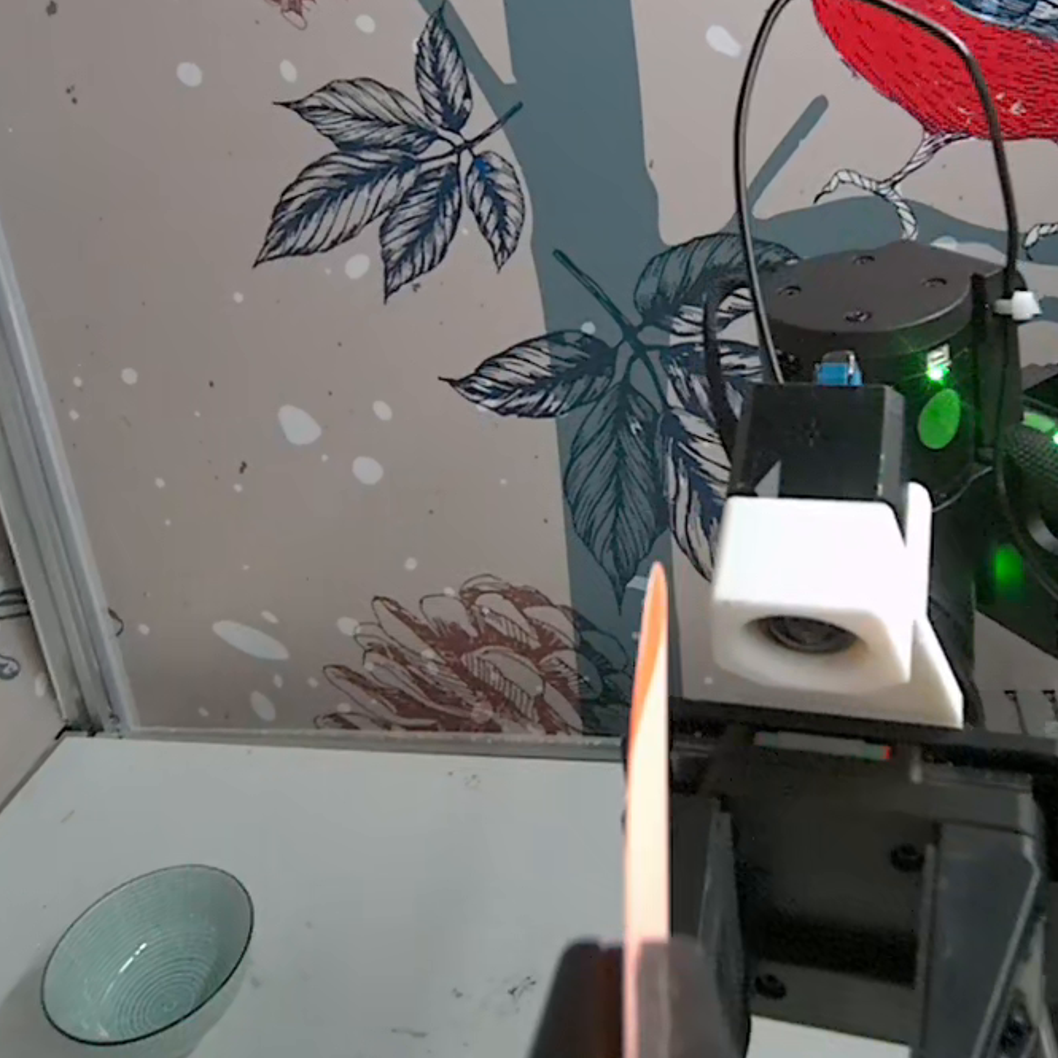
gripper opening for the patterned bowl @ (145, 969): 4.0 inches.
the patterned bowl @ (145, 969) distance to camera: 25.4 inches.
